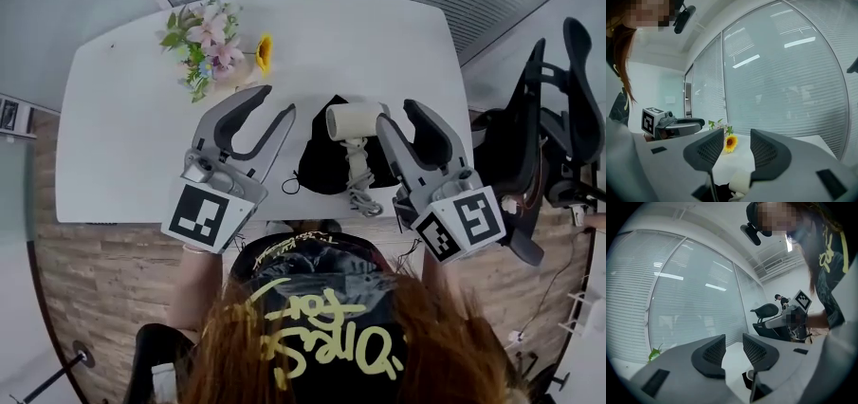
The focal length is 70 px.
What is the depth value of the surface at [686, 96] in metres?

~2.14 m.

What's the depth to the surface at [678, 98] in metres?

~1.97 m.

Which of the surface at [710, 135] or the surface at [786, 51] is the shorter distance from the camera?

The surface at [710, 135].

Give the depth of the surface at [684, 77] relative to the camera. (Unit: metres)

~2.20 m.

What depth would a depth sensor at the camera report for the surface at [769, 90] in metres?

~0.49 m.

How far does the camera sit from the surface at [705, 37] in metres?

~1.28 m.

How far would I have to move to get from the surface at [710, 135] to the surface at [686, 96] in a straight line in metres?

~2.58 m.

